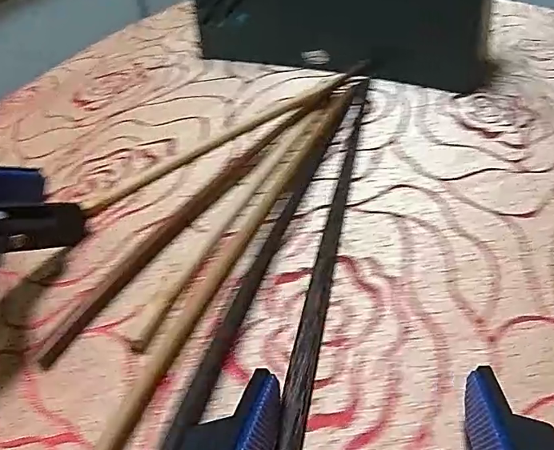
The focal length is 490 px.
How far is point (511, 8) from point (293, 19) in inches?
11.17

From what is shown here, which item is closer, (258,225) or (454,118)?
(258,225)

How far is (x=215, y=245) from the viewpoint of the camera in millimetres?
190

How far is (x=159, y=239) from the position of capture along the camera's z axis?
0.648 feet

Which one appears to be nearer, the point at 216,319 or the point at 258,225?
the point at 216,319

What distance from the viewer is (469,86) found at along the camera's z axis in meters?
0.279

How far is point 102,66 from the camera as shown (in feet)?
1.275

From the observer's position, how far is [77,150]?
10.64 inches

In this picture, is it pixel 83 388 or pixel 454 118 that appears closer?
pixel 83 388

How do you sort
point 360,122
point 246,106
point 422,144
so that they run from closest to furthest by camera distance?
point 422,144 → point 360,122 → point 246,106

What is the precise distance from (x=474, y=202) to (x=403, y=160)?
0.043 meters

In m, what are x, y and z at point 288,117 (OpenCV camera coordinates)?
(0.005, -0.058, 0.261)

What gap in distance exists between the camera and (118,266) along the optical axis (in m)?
0.186

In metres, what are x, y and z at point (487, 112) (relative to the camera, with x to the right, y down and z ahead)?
(0.118, -0.067, 0.259)

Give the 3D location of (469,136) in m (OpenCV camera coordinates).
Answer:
(0.098, -0.047, 0.239)

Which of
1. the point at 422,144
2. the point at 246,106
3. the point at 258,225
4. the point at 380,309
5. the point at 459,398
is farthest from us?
the point at 246,106

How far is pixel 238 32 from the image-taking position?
33.6 cm

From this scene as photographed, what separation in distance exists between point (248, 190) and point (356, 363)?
0.100 m

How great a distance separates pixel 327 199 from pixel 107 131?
0.154 metres

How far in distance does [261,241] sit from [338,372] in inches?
2.61

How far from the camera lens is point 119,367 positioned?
151 mm

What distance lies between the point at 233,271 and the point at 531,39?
34.8 cm

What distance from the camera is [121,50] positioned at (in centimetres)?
41.6
